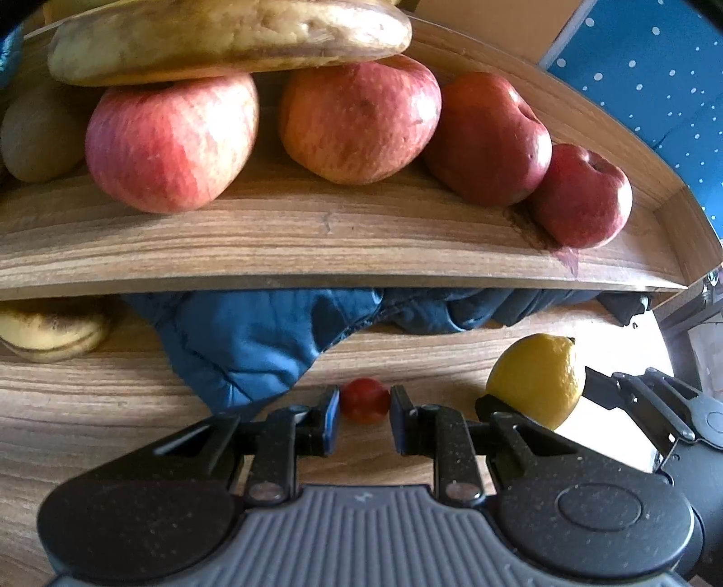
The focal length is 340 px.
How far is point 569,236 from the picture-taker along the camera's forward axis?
15.7 cm

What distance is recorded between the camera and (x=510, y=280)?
0.153m

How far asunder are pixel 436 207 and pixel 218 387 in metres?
0.132

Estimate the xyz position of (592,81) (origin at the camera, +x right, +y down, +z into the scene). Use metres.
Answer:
(0.157, -0.160, 0.148)

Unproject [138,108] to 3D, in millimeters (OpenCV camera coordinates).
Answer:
(-64, -58, 65)

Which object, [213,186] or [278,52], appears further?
[213,186]

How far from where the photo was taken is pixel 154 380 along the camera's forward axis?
141mm

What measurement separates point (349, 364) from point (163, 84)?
0.504 feet

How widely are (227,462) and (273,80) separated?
0.132 metres

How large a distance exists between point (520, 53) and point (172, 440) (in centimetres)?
24.7

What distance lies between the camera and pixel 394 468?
6.32 inches

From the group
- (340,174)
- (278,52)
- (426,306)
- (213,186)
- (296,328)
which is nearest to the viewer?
(278,52)

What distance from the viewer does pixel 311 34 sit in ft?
0.200

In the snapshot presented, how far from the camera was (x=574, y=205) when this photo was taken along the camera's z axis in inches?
5.62

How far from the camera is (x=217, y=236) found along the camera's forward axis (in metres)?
0.113

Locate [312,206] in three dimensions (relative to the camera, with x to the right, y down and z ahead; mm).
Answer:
(-21, -43, 129)

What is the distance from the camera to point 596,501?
0.048 metres

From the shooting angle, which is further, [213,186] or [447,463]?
[213,186]

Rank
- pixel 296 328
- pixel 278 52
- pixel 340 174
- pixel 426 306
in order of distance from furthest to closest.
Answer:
pixel 426 306, pixel 296 328, pixel 340 174, pixel 278 52

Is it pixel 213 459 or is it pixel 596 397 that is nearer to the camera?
pixel 213 459

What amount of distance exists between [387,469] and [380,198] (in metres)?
0.133

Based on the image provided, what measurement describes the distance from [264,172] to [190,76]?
0.214 feet

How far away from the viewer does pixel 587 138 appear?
186 mm
